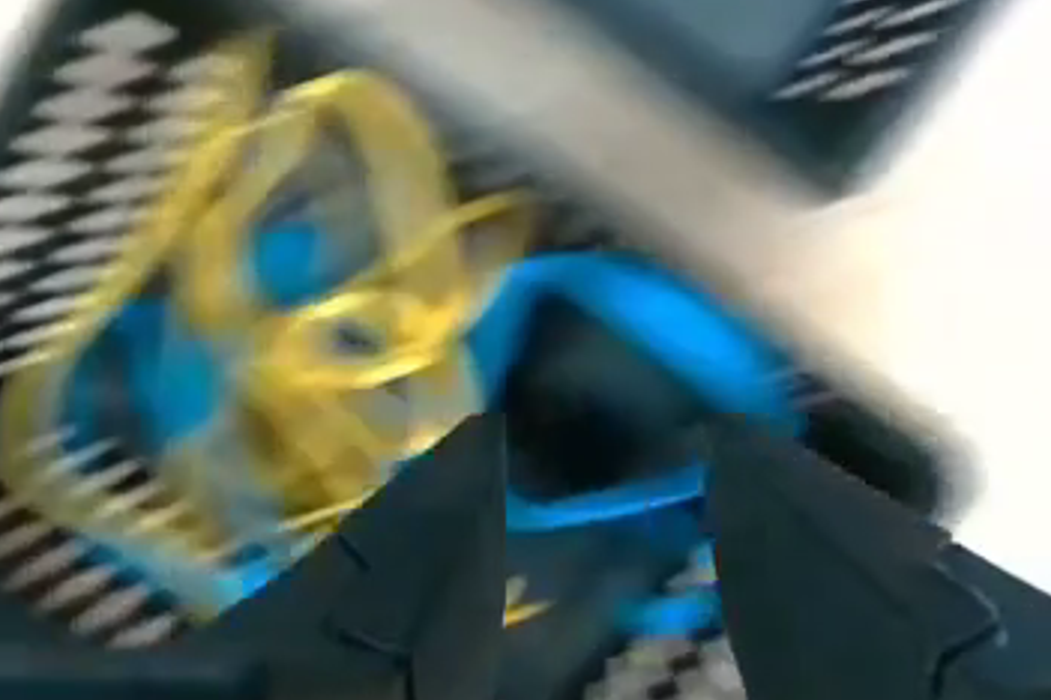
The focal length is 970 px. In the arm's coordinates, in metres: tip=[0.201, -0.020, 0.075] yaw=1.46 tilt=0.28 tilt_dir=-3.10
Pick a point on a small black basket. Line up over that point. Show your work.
Small black basket: at (800, 16)
Spot straight below the gripper: (592, 390)
Offset right in the picture ≈ 0.041 m
Offset up in the picture ≈ 0.065 m
Picture right, in the arm's axes = (cos(yaw), sin(yaw)) = (cos(1.46), sin(1.46)) = (0.111, 0.994)
Picture up, in the arm's axes = (-sin(yaw), cos(yaw)) = (-0.994, 0.111)
Move = offset right × picture right + offset up × picture up = 0.041 × (0.111, 0.994) + 0.065 × (-0.994, 0.111) = (-0.060, 0.048) m
Target = tip + move = (0.201, -0.020) + (-0.060, 0.048) = (0.141, 0.028) m
Distance to move = √((-0.060)² + 0.048²) = 0.077 m
Lined up to begin with (within 0.02 m)? 0.077 ≥ 0.02, so no
